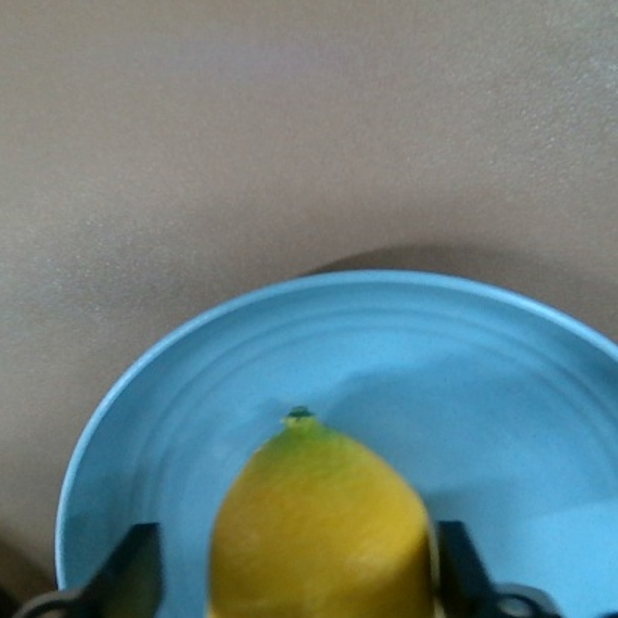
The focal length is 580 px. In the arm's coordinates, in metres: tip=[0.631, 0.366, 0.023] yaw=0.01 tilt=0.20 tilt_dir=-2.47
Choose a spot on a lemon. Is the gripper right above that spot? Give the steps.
Lemon: pixel (322, 542)
Spot straight below the gripper: (299, 538)
Error right in the image ~ 0.010 m
Error up in the image ~ 0.012 m
Image right, in the arm's axes = (cos(yaw), sin(yaw)) = (cos(0.01), sin(0.01)) = (1.000, 0.010)
Image up, in the arm's axes = (-sin(yaw), cos(yaw)) = (-0.010, 1.000)
Move = error right * image right + error up * image up = 0.010 * (1.000, 0.010) + 0.012 * (-0.010, 1.000) = (0.010, 0.012) m
Goal = tip + move = (0.631, 0.366) + (0.010, 0.012) = (0.641, 0.378) m
Distance to move = sqrt(0.010**2 + 0.012**2) = 0.016 m
Lined up (within 0.02 m)? 0.016 < 0.02, so yes
